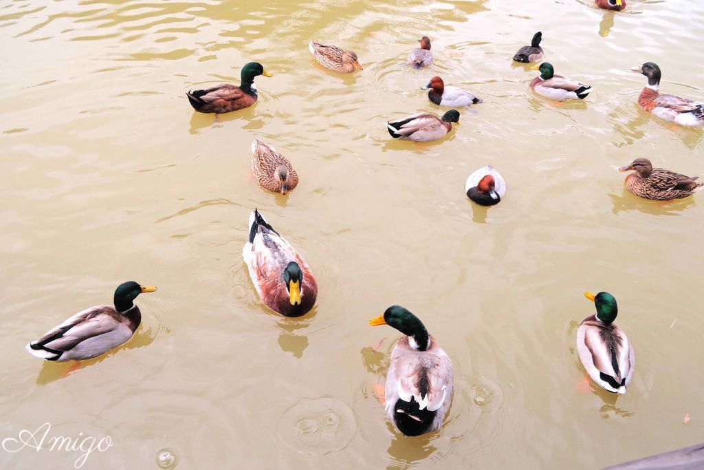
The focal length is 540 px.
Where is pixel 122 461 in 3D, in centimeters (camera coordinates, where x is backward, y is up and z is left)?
(-454, -189, 192)

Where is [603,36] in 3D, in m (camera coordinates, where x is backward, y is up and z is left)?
(-11.88, 4.35, -5.50)

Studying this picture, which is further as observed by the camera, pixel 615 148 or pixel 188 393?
pixel 615 148

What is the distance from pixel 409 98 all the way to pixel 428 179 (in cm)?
241

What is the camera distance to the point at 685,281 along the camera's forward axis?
6.41 metres

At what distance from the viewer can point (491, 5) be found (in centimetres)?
1291

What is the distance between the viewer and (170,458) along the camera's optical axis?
4.56 m

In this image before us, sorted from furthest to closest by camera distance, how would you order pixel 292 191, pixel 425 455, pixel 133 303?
pixel 292 191
pixel 133 303
pixel 425 455

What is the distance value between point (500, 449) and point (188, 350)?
310 cm

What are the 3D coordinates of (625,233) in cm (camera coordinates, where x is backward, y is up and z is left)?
(-714, 2, -360)

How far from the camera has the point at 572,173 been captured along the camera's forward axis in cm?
809

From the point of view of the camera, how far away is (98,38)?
10.7 m

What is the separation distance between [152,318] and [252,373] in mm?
1364

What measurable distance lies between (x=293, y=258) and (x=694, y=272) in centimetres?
479

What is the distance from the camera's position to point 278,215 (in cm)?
718

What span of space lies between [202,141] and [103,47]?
380 cm

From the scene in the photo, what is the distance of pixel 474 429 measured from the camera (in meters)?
4.87

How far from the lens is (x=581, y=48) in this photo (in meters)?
11.4

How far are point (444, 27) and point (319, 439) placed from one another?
9838mm

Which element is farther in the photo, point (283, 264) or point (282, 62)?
point (282, 62)

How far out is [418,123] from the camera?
27.7ft

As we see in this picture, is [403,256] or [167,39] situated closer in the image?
[403,256]

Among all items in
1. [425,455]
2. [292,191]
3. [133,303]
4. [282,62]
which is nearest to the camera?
[425,455]
